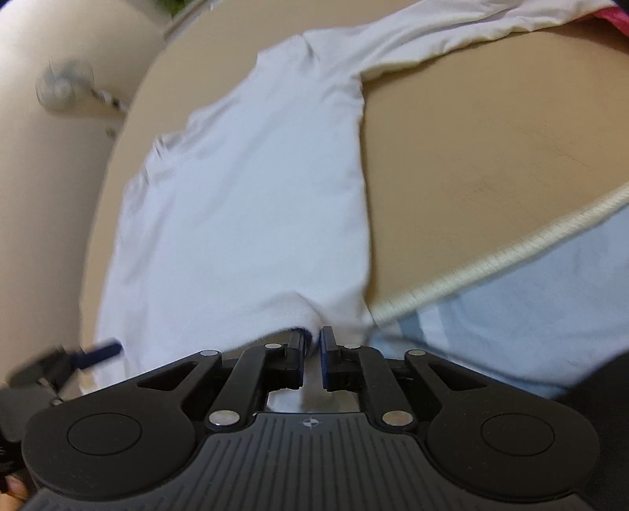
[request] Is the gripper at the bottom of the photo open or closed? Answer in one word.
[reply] Closed
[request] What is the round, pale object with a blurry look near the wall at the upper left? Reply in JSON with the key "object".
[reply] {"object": "fan"}
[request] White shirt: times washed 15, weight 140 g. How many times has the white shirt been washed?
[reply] The white shirt has been washed 15 times.
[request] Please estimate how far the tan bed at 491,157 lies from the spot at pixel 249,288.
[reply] about 25.5 cm
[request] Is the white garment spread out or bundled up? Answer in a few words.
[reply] Spread out flat
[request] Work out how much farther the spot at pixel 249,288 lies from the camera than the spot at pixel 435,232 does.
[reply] about 7.4 cm
